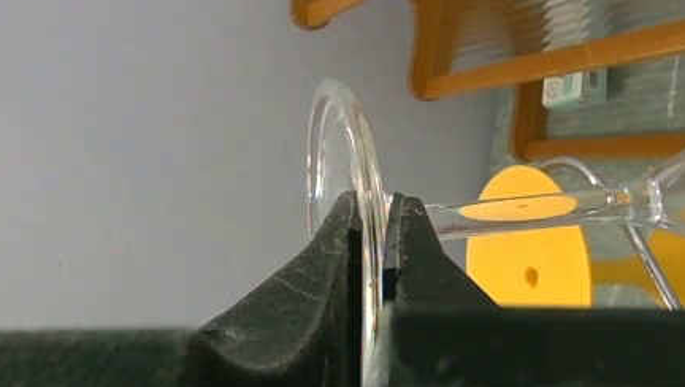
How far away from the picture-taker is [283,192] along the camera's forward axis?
0.773 meters

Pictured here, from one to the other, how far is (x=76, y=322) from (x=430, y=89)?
41.0 centimetres

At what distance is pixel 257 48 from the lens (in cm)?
75.5

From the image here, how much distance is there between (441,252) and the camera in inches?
4.10

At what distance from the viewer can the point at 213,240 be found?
2.453 feet

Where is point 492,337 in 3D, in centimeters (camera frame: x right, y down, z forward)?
(0.7, 0.7, 3.4)

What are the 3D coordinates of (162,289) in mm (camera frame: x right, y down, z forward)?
(-179, 95, 732)

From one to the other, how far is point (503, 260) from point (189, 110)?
544mm

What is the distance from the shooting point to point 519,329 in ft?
0.111

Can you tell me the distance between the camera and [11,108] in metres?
0.675

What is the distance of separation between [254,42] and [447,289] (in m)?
0.697

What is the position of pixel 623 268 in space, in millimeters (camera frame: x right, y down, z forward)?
(82, 22, 194)

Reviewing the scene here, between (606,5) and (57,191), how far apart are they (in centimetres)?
52.9

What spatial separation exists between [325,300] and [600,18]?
1.461 feet

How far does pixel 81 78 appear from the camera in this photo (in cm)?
69.5

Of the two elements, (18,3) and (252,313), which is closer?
(252,313)

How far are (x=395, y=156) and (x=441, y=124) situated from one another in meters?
0.074

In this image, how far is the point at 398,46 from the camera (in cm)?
81.6

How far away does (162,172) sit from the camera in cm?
72.7

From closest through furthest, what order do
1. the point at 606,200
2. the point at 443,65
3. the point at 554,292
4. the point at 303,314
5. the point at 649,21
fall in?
the point at 303,314 < the point at 606,200 < the point at 554,292 < the point at 649,21 < the point at 443,65

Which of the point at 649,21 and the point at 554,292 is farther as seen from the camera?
the point at 649,21

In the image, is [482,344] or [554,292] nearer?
[482,344]

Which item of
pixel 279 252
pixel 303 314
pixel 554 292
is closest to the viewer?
pixel 303 314
